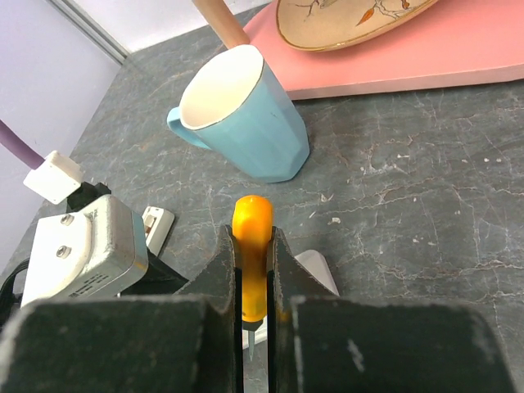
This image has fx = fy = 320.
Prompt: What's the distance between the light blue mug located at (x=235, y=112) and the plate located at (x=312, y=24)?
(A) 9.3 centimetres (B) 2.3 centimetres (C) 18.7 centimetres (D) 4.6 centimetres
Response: (C)

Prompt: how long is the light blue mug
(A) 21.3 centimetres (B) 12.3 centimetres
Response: (B)

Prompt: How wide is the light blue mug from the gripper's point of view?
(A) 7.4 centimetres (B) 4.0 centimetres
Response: (A)

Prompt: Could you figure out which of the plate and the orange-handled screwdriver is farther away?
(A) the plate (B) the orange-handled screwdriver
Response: (A)

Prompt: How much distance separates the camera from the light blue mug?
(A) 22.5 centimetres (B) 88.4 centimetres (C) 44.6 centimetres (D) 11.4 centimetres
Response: (A)

